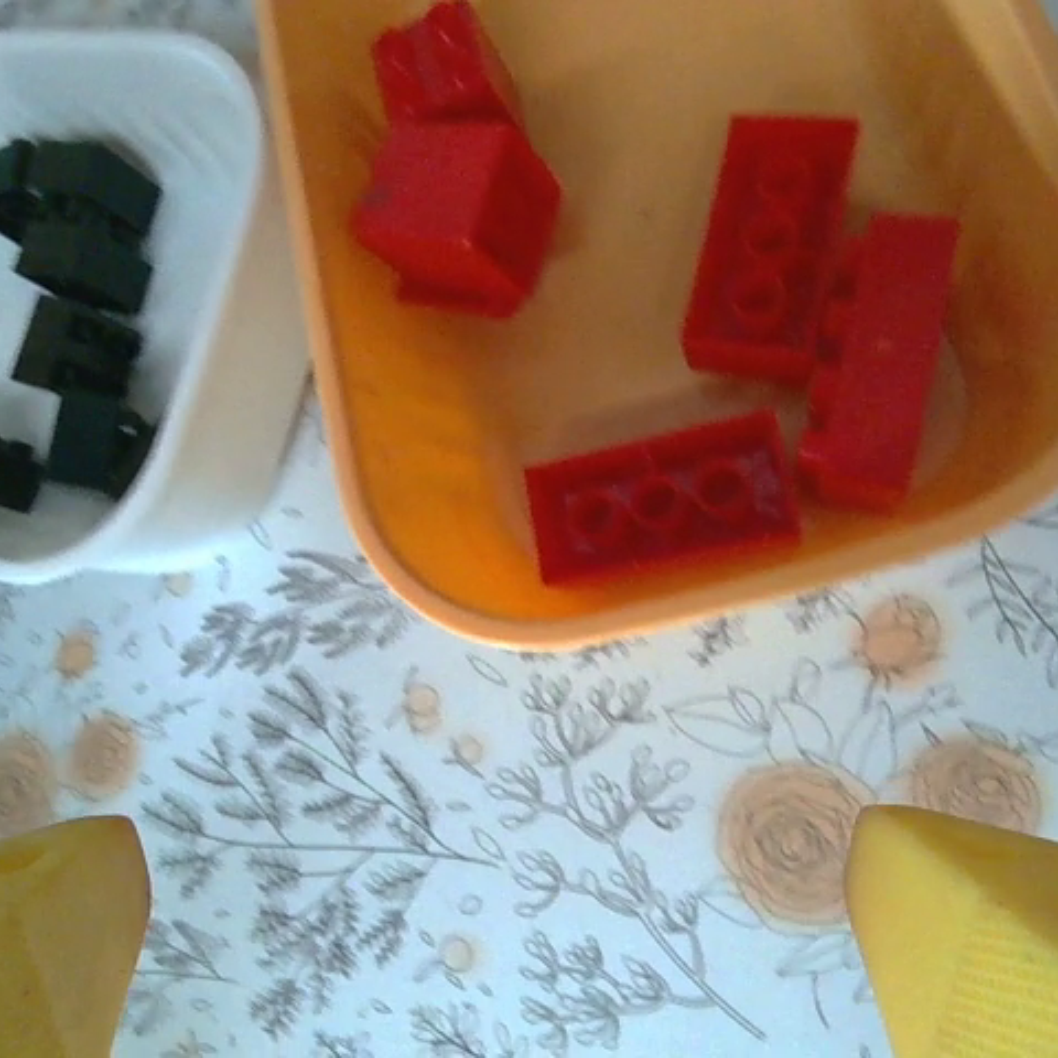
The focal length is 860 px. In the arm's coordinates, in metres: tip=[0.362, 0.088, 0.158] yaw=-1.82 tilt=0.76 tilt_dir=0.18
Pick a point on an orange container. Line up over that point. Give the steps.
Orange container: pixel (962, 93)
Where the gripper would land: (695, 787)
Offset right in the image ≈ 0.076 m
Offset up in the image ≈ 0.151 m
Image right, in the arm's axes = (cos(yaw), sin(yaw)) = (cos(-1.82), sin(-1.82)) = (-0.247, -0.969)
Image up, in the arm's axes = (-sin(yaw), cos(yaw)) = (0.969, -0.247)
Move = offset right × image right + offset up × image up = 0.076 × (-0.247, -0.969) + 0.151 × (0.969, -0.247) = (0.128, -0.111) m
Goal = tip + move = (0.362, 0.088) + (0.128, -0.111) = (0.490, -0.023) m
Distance to move = √(0.128² + (-0.111)²) = 0.169 m
Lined up before the move (within 0.02 m)? 0.169 ≥ 0.02, so no
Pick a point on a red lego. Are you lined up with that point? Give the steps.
Red lego: pixel (708, 490)
Where the gripper would land: (695, 787)
Offset right in the image ≈ 0.012 m
Offset up in the image ≈ 0.072 m
Image right, in the arm's axes = (cos(yaw), sin(yaw)) = (cos(-1.82), sin(-1.82)) = (-0.247, -0.969)
Image up, in the arm's axes = (-sin(yaw), cos(yaw)) = (0.969, -0.247)
Move = offset right × image right + offset up × image up = 0.012 × (-0.247, -0.969) + 0.072 × (0.969, -0.247) = (0.067, -0.029) m
Goal = tip + move = (0.362, 0.088) + (0.067, -0.029) = (0.429, 0.059) m
Distance to move = √(0.067² + (-0.029)²) = 0.073 m
Lined up (within 0.02 m)? 0.073 ≥ 0.02, so no
